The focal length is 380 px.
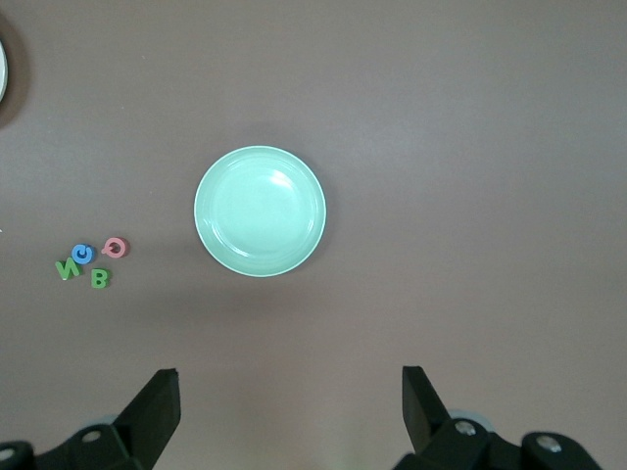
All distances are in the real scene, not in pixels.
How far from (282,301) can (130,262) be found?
25.1 centimetres

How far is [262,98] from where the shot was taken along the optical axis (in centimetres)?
57.5

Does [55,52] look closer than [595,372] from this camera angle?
Yes

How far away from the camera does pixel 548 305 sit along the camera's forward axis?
2.057 feet

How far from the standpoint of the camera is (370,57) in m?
0.569

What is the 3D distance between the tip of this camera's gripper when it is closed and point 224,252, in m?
0.450

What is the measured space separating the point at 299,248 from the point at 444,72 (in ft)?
1.143

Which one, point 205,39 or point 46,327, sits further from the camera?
point 46,327

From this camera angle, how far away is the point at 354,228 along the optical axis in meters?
0.604

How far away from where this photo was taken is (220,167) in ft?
1.872

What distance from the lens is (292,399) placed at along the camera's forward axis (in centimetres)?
64.1

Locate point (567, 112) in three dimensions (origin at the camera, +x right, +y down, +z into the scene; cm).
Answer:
(39.3, -19.4, 58.5)

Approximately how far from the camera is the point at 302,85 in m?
0.573

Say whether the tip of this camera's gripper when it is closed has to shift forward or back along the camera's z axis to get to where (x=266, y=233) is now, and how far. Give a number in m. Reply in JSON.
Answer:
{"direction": "forward", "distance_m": 0.435}

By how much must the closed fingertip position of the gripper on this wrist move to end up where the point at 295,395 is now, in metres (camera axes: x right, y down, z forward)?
(-0.024, 0.209, 0.476)

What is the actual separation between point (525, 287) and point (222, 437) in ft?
1.873

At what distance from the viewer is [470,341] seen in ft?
2.076

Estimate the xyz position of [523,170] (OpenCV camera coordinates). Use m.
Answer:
(0.329, -0.104, 0.596)

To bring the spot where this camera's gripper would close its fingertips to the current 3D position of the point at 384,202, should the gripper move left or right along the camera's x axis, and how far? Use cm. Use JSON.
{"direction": "right", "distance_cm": 11.9}

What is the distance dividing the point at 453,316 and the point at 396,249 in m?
0.151

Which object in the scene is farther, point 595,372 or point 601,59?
point 595,372

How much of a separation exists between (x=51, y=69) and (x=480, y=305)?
76.5 cm

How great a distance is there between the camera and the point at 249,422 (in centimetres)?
64.6

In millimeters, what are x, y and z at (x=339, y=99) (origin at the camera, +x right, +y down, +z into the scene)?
(36, -209, 577)

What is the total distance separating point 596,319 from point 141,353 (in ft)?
2.504
